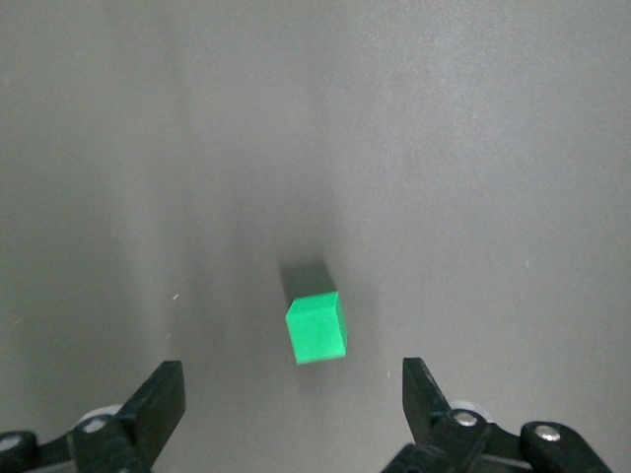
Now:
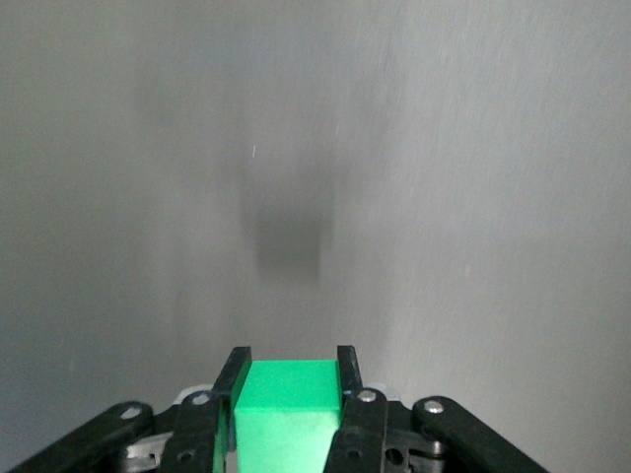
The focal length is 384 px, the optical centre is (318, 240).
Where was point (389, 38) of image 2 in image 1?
hidden
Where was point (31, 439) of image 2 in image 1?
out of view
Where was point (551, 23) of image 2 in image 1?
[546, 396]
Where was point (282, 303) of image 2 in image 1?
out of view
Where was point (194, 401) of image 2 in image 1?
on the gripper
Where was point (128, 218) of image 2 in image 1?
out of view
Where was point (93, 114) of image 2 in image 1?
[246, 460]
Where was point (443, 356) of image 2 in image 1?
out of view
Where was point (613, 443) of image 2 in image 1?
out of view
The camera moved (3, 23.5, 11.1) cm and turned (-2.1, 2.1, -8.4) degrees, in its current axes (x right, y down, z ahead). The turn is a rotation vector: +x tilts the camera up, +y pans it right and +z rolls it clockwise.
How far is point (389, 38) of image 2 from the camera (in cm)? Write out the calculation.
In image 1: hidden, so can't triangulate
Depth by eye: about 19.2 cm
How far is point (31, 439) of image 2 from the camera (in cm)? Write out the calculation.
In image 1: out of view, so can't triangulate
Depth by eye: about 26.4 cm
